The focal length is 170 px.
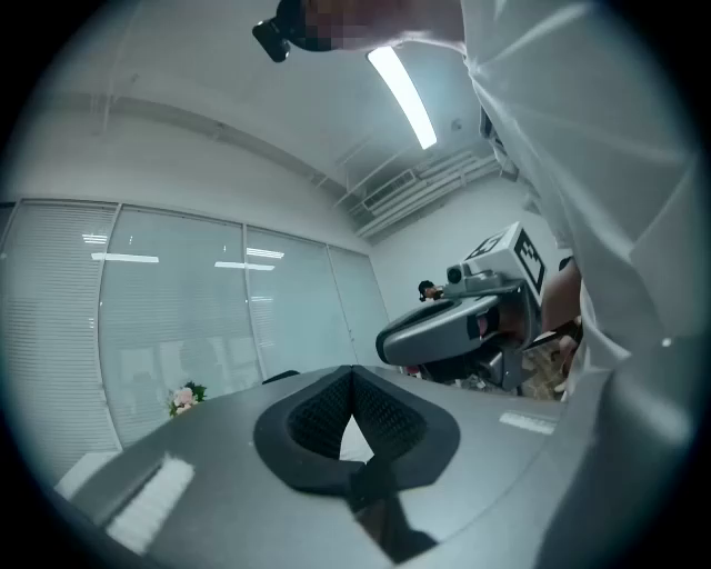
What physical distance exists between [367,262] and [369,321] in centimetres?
106.9

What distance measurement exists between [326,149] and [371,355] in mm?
2752

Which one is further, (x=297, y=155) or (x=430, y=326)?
(x=297, y=155)

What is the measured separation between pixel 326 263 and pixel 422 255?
159.0cm

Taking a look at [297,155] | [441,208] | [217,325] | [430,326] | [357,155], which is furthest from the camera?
[441,208]

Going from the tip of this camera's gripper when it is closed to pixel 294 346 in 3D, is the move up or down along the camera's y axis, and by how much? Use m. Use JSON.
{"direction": "down", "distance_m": 0.479}

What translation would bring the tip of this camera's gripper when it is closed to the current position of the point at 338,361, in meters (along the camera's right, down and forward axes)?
(-0.185, 0.746, 1.504)

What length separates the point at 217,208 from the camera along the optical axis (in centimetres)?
113.9

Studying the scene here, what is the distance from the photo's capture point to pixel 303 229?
1.92 meters

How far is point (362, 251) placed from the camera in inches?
112.12

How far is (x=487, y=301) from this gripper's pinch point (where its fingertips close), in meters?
0.10

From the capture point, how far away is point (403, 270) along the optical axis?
275.1cm

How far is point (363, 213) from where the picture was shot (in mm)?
3067

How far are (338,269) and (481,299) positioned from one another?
2098 mm

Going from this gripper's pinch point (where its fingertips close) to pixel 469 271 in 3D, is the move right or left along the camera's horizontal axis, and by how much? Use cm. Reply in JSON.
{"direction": "right", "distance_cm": 10.6}

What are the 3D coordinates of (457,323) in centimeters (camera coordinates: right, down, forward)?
(6.4, 2.6, 9.5)

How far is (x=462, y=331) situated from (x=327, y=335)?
1659mm

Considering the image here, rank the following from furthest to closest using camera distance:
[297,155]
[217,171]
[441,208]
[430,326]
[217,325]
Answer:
[441,208]
[297,155]
[217,171]
[217,325]
[430,326]

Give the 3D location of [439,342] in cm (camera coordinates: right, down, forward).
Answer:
(5.2, 3.7, 9.6)

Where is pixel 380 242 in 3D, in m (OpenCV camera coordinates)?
(0.464, -0.764, 3.069)

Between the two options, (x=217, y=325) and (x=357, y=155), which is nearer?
(x=217, y=325)

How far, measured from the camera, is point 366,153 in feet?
6.81

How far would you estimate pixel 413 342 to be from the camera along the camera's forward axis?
9.7 centimetres

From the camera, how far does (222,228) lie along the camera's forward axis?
115.8cm

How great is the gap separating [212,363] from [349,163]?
9.093 feet

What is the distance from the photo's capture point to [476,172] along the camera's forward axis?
188.9cm

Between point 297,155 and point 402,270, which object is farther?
point 402,270
